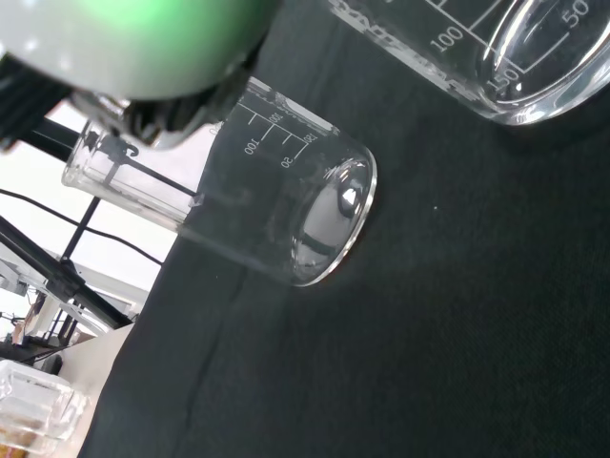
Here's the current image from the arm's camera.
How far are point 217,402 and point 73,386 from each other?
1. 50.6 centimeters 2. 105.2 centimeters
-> 1
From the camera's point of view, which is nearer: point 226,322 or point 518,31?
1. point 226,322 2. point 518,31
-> 2
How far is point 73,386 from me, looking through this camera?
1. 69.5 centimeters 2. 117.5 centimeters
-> 1
